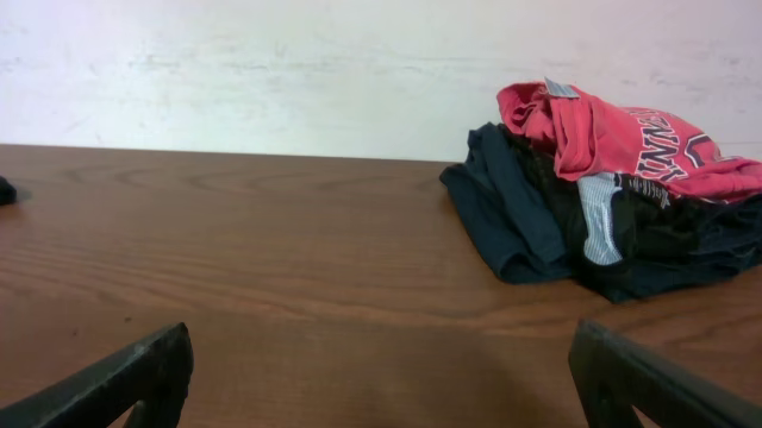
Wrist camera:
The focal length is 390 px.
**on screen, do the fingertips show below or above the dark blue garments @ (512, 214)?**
below

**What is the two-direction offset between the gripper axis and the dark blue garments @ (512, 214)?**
133 millimetres right; 91 millimetres down

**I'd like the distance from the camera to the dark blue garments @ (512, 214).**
386 millimetres

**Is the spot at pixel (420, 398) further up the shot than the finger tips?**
no

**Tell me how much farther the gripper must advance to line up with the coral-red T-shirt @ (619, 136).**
316 millimetres

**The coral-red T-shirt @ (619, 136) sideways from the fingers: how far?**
243 millimetres right

